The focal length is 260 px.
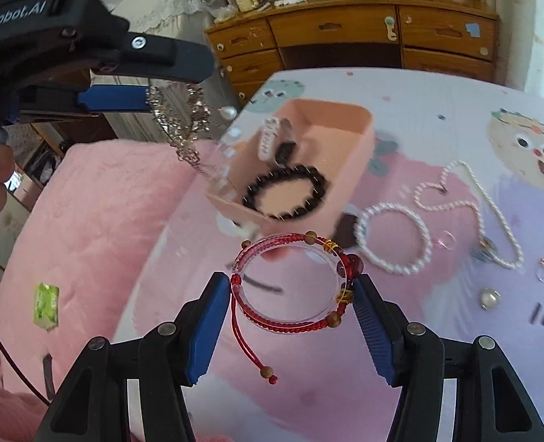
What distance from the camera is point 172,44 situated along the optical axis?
82 millimetres

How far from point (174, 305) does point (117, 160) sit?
0.86m

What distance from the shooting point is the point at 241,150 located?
29.2 centimetres

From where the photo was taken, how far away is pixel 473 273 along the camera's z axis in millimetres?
171

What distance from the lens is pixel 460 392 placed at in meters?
0.05

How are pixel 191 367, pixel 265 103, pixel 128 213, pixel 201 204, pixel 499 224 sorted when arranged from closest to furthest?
pixel 191 367 < pixel 499 224 < pixel 201 204 < pixel 265 103 < pixel 128 213

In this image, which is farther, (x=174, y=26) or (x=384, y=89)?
(x=174, y=26)

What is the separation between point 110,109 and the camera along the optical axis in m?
0.13

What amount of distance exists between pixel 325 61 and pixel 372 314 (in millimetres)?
1044

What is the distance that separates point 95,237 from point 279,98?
2.168 feet

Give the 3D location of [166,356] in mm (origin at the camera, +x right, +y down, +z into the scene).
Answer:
(-33, 41, 66)

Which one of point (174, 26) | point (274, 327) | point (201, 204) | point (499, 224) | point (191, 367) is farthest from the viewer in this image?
point (174, 26)

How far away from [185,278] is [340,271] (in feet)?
0.69

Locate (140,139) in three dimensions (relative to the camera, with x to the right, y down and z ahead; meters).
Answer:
(-1.127, -0.681, 1.877)

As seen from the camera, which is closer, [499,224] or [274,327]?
[274,327]

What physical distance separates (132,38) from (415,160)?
11.40 inches

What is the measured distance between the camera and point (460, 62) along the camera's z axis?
21.97 inches

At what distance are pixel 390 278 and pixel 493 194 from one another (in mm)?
155

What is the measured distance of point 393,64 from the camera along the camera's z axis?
2.380 ft

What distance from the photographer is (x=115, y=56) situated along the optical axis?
0.07 meters

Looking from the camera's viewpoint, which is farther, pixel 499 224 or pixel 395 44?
pixel 395 44

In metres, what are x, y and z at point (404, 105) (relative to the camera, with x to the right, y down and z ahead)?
(0.193, -0.171, 0.311)

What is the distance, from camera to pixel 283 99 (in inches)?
16.34
